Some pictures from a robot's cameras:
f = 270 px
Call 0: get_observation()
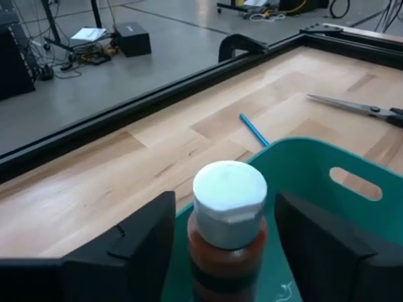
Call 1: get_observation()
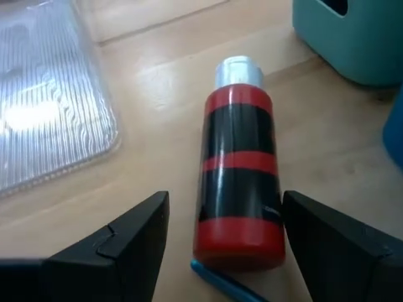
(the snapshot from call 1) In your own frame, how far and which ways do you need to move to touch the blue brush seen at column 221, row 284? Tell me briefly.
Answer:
The move is 0.002m to the left, 0.030m down and 0.013m back.
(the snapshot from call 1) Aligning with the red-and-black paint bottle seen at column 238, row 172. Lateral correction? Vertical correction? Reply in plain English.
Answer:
0.003m to the right and 0.015m up to line up with the red-and-black paint bottle seen at column 238, row 172.
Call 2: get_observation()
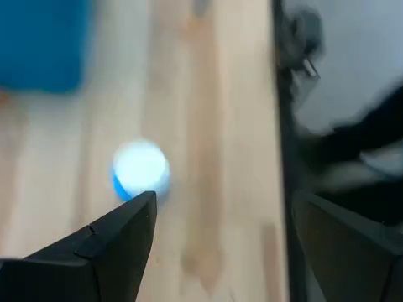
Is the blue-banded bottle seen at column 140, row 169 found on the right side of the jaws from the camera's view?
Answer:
no
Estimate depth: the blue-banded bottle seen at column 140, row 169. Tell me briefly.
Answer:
It's about 0.142m away.
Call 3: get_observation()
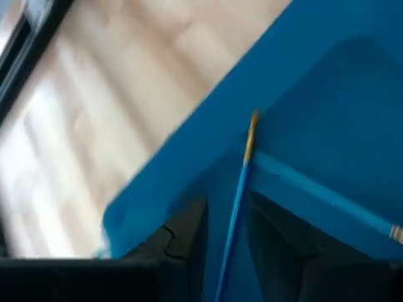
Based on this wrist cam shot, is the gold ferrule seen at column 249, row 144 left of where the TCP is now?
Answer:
no
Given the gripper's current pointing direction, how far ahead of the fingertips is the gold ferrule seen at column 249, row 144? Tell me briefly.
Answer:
The gold ferrule seen at column 249, row 144 is 0.125m ahead.
